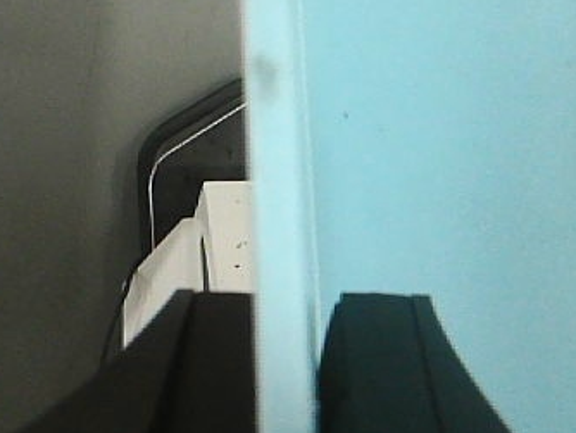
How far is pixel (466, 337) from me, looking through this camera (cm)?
20.5 centimeters.
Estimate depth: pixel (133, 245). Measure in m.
1.097 meters.
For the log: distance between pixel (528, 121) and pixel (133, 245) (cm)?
93.6 centimeters.
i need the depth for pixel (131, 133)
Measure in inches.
42.1 inches.
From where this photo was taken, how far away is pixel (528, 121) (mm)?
198 millimeters.
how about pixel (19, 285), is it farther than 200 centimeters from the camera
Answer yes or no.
No.
